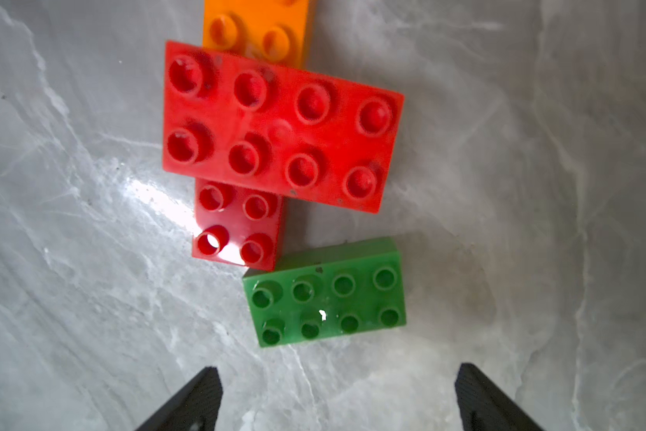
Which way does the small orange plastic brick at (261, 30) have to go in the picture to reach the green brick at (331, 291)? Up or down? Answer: down
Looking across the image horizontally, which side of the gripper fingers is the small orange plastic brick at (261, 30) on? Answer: left
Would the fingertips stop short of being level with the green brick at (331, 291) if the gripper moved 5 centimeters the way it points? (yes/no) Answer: No
